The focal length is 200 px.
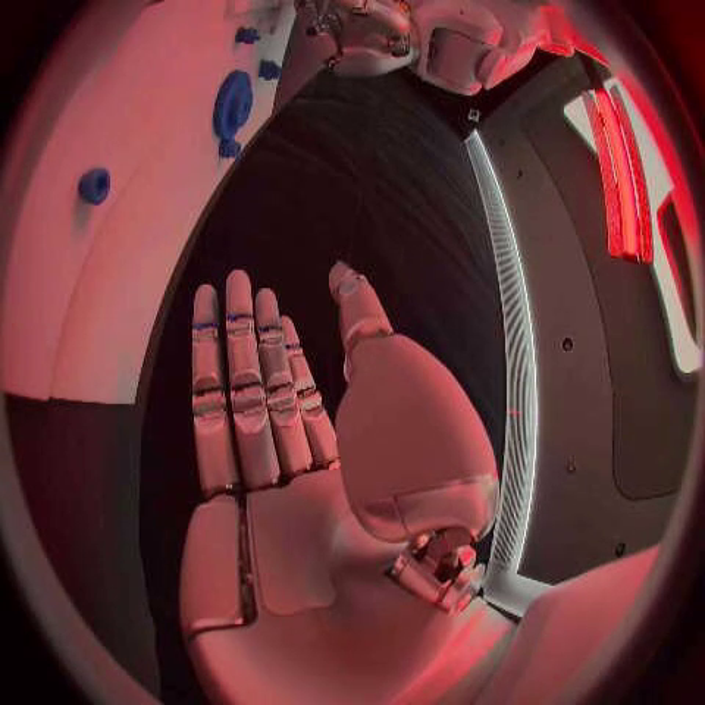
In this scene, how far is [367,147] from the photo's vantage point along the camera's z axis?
2.713 ft

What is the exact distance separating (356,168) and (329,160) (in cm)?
13.6

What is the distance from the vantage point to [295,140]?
621mm

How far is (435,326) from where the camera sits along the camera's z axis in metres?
0.822

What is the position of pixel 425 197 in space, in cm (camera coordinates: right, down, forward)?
(44.8, -72.9, 95.9)

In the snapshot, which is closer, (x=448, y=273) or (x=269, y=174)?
(x=269, y=174)

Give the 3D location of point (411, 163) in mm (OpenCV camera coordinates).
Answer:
(400, -957, 980)

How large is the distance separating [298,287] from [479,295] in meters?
1.078

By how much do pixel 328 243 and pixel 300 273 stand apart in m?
0.149

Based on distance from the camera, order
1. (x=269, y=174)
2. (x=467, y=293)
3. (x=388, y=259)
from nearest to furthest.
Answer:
(x=269, y=174) < (x=388, y=259) < (x=467, y=293)

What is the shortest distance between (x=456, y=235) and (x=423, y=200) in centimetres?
27.9

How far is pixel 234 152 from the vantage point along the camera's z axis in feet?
0.526

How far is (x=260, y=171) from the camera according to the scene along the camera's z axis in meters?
0.532

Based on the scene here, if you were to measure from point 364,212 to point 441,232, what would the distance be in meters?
0.516

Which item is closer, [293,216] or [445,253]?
[293,216]

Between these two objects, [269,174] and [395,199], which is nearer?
[269,174]

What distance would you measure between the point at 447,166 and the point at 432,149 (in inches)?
6.61

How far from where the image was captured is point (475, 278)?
1.050m

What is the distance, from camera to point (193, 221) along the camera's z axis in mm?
162

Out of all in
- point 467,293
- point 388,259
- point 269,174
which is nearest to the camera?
point 269,174

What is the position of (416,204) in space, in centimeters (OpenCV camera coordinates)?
(36.5, -63.9, 90.5)

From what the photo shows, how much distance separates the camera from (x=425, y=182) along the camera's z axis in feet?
3.268

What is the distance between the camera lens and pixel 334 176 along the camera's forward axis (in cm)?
68.7
